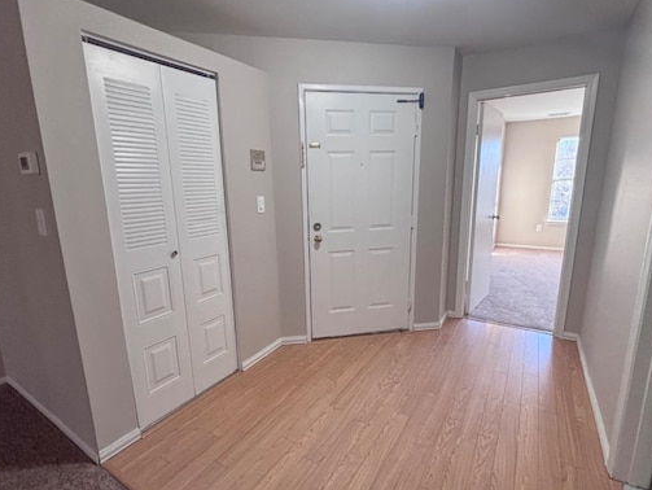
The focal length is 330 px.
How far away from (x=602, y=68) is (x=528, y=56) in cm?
50

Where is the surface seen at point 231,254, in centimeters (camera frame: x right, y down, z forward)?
(-66, 7, 227)

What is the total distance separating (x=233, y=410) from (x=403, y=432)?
3.34 ft

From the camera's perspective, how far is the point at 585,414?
195 centimetres

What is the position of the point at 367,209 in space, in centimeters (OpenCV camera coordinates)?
(34, -29, 277)

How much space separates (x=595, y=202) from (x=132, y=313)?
3308 millimetres

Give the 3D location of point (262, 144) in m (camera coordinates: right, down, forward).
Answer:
(-0.47, -0.72, 2.41)

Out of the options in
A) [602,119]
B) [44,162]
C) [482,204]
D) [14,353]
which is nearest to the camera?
[44,162]

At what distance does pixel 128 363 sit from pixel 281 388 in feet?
3.17

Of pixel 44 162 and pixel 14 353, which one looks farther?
pixel 14 353

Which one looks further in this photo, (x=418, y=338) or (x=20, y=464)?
(x=418, y=338)

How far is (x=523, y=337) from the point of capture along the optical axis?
2.90 meters

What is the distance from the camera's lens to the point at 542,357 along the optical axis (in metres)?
2.58

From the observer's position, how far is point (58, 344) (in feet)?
5.30

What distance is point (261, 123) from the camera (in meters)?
2.39

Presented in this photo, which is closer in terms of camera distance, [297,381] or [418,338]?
[297,381]

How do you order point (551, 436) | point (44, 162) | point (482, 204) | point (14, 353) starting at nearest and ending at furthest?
point (44, 162) → point (551, 436) → point (14, 353) → point (482, 204)

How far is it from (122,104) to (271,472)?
1.93 m

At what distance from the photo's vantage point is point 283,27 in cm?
227

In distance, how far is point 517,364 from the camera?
2.48 metres

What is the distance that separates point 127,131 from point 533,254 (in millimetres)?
6610

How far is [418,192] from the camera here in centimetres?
282

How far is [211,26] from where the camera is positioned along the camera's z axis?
222 centimetres
